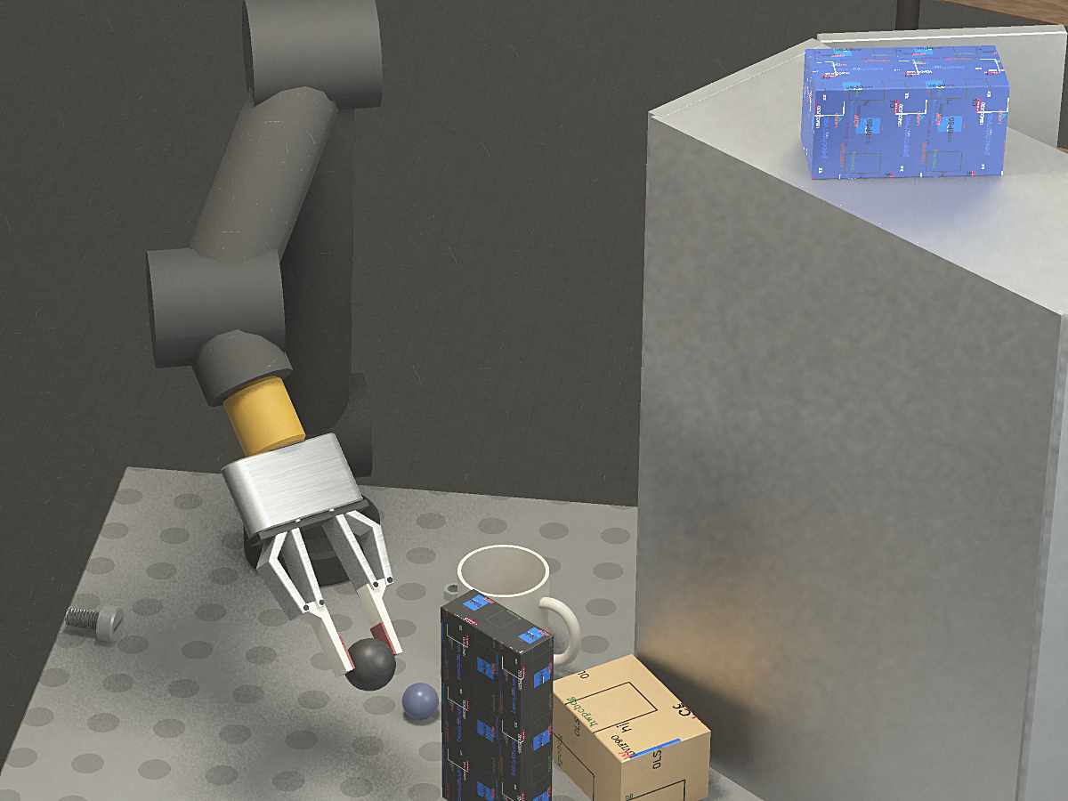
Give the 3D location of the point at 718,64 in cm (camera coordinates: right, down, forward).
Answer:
(28.4, -51.6, 568.3)

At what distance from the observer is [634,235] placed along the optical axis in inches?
205.95

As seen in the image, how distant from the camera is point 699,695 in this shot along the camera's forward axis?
293.8 cm

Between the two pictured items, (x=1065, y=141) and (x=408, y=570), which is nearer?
(x=408, y=570)

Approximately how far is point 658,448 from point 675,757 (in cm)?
24.4

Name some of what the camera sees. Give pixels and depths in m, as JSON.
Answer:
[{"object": "box", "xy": [628, 736], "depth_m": 2.886}, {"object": "nut", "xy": [450, 592], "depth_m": 3.151}]

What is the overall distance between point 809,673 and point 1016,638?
23.5 cm

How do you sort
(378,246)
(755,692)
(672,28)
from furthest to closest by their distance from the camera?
(672,28)
(378,246)
(755,692)

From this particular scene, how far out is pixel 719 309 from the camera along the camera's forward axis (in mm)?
2744

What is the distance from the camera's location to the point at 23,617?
4.436 m

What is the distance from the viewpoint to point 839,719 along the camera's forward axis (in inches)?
110.95

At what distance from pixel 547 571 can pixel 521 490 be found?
1.648 meters

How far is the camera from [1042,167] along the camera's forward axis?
265.8cm

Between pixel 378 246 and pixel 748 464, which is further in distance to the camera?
pixel 378 246

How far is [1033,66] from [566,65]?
2.851 m

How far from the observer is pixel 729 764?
115.84 inches

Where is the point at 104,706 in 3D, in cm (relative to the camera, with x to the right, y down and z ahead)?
(-35.1, 25.0, 302.6)

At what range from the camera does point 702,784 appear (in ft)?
9.575
